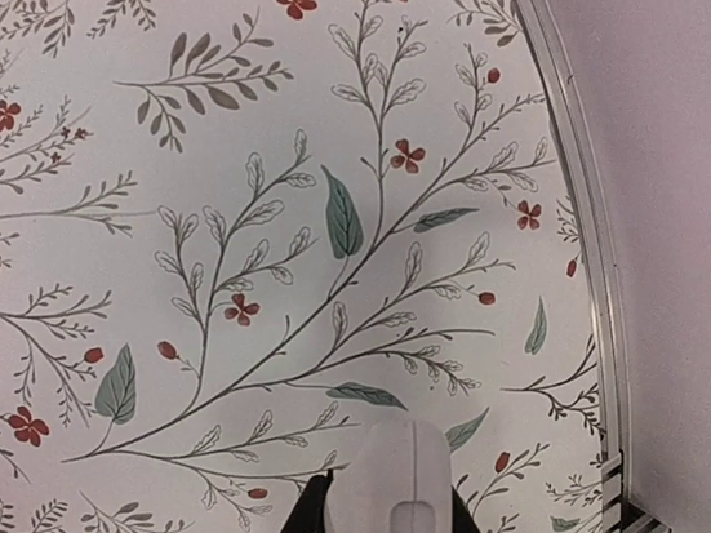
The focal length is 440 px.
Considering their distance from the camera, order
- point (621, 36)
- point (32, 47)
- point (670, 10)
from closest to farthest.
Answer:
point (32, 47) < point (670, 10) < point (621, 36)

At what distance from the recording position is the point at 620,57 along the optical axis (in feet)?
0.649

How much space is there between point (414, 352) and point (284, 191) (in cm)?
8.3

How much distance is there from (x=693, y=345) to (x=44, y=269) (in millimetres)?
331

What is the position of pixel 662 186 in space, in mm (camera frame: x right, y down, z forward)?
(172, -45, 202)

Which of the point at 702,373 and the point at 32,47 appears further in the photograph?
the point at 702,373

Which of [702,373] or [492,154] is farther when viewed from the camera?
[702,373]

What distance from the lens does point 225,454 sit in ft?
0.532

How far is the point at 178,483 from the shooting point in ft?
0.519

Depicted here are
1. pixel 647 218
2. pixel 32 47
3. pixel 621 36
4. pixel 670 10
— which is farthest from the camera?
pixel 647 218

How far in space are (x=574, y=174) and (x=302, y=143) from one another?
0.146 m

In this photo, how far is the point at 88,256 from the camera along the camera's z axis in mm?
145

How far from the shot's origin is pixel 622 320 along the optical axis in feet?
0.837

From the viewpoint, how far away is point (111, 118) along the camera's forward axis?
0.467 feet

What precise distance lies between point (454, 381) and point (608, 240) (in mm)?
152

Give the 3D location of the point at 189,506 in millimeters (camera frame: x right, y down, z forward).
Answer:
(-72, 102, 160)

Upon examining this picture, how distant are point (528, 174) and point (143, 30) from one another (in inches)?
6.85

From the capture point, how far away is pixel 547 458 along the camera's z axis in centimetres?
20.2

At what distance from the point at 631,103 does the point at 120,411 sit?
0.968 ft

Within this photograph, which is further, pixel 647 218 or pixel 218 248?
pixel 647 218

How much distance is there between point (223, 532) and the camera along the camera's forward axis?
0.538 ft

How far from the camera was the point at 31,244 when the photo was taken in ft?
0.454

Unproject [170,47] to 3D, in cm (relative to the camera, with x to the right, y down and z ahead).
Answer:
(-7.2, -8.4, 14.5)
